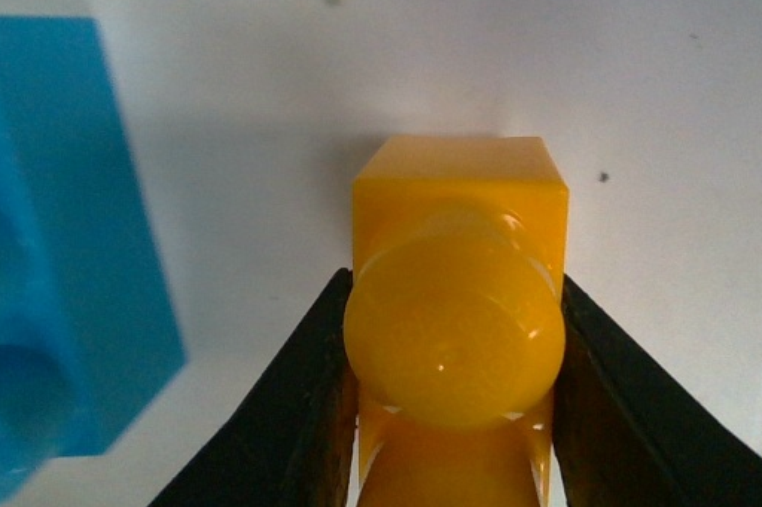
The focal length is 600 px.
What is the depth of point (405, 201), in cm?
8.5
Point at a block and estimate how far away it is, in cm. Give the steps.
Location: (42, 289)
Opposite edges: (49, 18), (49, 458)
Size in pixels = 458 - 18 = 440 px
Physical size ~ 9.2 cm
Depth = focal length * physical size / size in pixels = 600 * 9.2 / 440 = 12.5 cm
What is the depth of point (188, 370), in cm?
17.0
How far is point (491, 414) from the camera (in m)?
0.072
